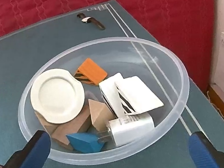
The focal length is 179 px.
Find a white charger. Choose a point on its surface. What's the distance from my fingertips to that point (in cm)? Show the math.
Where the fingertips would meet: at (119, 130), depth: about 12.9 cm
White charger: at (133, 127), depth: about 17.5 cm
Forward = object depth - fingertip depth = 17.5 - 12.9 = 4.6 cm
Right of the fingertips: about 1.4 cm
Down from the fingertips: about 1.0 cm
Total distance = sqrt(forward^2 + right^2 + down^2) = sqrt(4.6^2 + 1.4^2 + 1.0^2) = 4.9 cm
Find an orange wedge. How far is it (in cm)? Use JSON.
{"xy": [92, 72], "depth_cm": 27.7}
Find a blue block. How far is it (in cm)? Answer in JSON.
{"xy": [85, 143], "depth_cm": 17.2}
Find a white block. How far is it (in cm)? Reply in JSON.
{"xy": [133, 96], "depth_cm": 18.9}
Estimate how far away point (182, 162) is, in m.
0.161
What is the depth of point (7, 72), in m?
0.374
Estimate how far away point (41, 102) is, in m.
0.203
